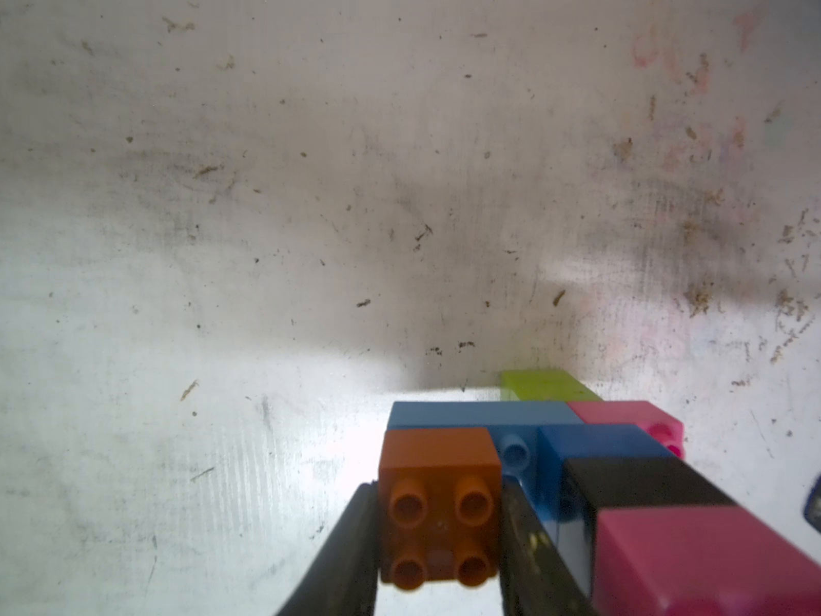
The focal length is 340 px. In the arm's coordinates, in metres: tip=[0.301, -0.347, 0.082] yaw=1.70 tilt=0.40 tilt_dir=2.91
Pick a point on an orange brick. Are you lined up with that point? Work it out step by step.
Orange brick: pixel (438, 465)
Going straight down, the gripper lands at: (439, 501)
Offset right in the picture ≈ -0.001 m
Offset up in the picture ≈ 0.014 m
Picture right, in the arm's axes = (cos(yaw), sin(yaw)) = (cos(1.70), sin(1.70)) = (-0.129, 0.992)
Picture up, in the arm's axes = (-sin(yaw), cos(yaw)) = (-0.992, -0.129)
Move = offset right × picture right + offset up × picture up = -0.001 × (-0.129, 0.992) + 0.014 × (-0.992, -0.129) = (-0.014, -0.003) m
New position = tip + move = (0.301, -0.347) + (-0.014, -0.003) = (0.287, -0.350) m
Distance to move = √((-0.014)² + (-0.003)²) = 0.014 m
Lined up (within 0.02 m)? 0.014 < 0.02, so yes
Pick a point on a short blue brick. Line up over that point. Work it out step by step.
Short blue brick: pixel (517, 430)
Going straight down, the gripper lands at: (439, 501)
Offset right in the picture ≈ 0.030 m
Offset up in the picture ≈ 0.010 m
Picture right, in the arm's axes = (cos(yaw), sin(yaw)) = (cos(1.70), sin(1.70)) = (-0.129, 0.992)
Picture up, in the arm's axes = (-sin(yaw), cos(yaw)) = (-0.992, -0.129)
Move = offset right × picture right + offset up × picture up = 0.030 × (-0.129, 0.992) + 0.010 × (-0.992, -0.129) = (-0.014, 0.028) m
New position = tip + move = (0.301, -0.347) + (-0.014, 0.028) = (0.287, -0.319) m
Distance to move = √((-0.014)² + 0.028²) = 0.031 m
Lined up to begin with (within 0.02 m)? 0.031 ≥ 0.02, so no
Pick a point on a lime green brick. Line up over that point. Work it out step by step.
Lime green brick: pixel (531, 386)
Going straight down, the gripper lands at: (439, 501)
Offset right in the picture ≈ 0.049 m
Offset up in the picture ≈ 0.013 m
Picture right, in the arm's axes = (cos(yaw), sin(yaw)) = (cos(1.70), sin(1.70)) = (-0.129, 0.992)
Picture up, in the arm's axes = (-sin(yaw), cos(yaw)) = (-0.992, -0.129)
Move = offset right × picture right + offset up × picture up = 0.049 × (-0.129, 0.992) + 0.013 × (-0.992, -0.129) = (-0.019, 0.047) m
New position = tip + move = (0.301, -0.347) + (-0.019, 0.047) = (0.282, -0.300) m
Distance to move = √((-0.019)² + 0.047²) = 0.051 m
Lined up to begin with (within 0.02 m)? 0.051 ≥ 0.02, so no
